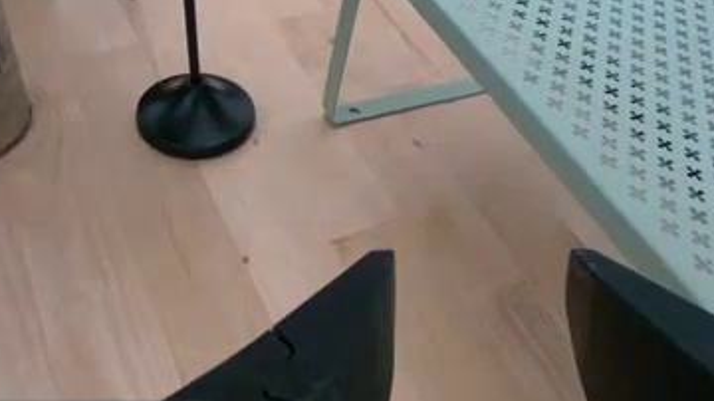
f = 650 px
how much to nudge the hand left or right for the small black candle stick holder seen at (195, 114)
In cm, please. Roughly is fine. Number only. Positive means right.
-14
The small black candle stick holder is how far from the camera, in cm? Roughly is fine. Number only.
37
